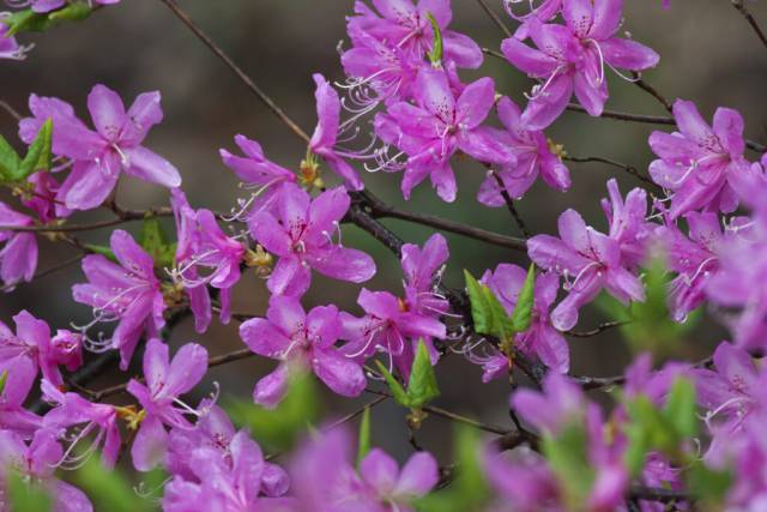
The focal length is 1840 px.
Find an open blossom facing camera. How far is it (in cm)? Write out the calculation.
Pixel: (101, 144)
Endpoints: (19, 124), (177, 172)
Apparent span = √((177 − 19)² + (172 − 124)²) = 165 px
Actual span ≈ 4.8 cm
Depth = focal length × actual span ÷ apparent span = 1840 × 4.8 ÷ 165 = 53.5 cm
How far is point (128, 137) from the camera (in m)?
0.537
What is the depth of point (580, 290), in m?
0.504
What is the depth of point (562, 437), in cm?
35.0
